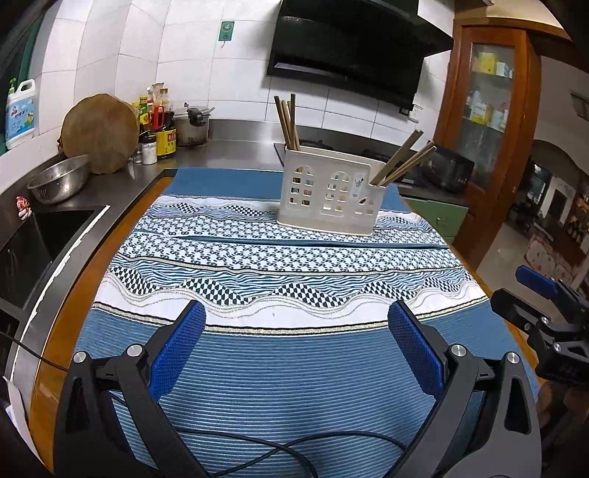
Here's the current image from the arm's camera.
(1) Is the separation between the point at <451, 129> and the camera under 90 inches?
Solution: yes
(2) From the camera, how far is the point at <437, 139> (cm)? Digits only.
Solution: 129.4
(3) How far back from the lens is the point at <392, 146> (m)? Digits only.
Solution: 1.307
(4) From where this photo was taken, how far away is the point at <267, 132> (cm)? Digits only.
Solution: 114.7
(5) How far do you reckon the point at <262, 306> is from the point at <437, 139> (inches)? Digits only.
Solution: 65.9
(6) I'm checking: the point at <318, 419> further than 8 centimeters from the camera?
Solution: yes
